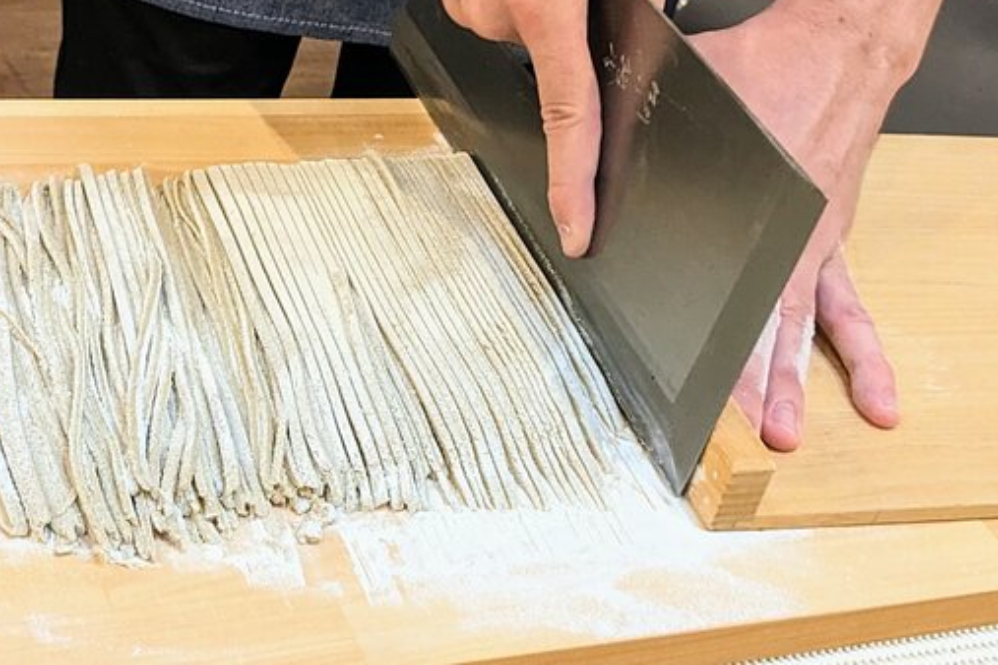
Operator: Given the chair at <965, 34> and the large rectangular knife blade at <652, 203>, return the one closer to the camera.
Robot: Looks like the large rectangular knife blade.
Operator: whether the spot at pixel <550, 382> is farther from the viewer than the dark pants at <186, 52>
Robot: no
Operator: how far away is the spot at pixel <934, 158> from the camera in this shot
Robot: The camera is 149.9 cm from the spot at pixel <934, 158>.
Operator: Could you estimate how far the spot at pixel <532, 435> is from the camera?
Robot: The spot at pixel <532, 435> sits about 120.5 cm away.
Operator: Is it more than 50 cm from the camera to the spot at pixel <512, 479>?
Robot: yes
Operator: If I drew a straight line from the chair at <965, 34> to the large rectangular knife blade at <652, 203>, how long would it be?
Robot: Roughly 97.7 cm in a straight line.
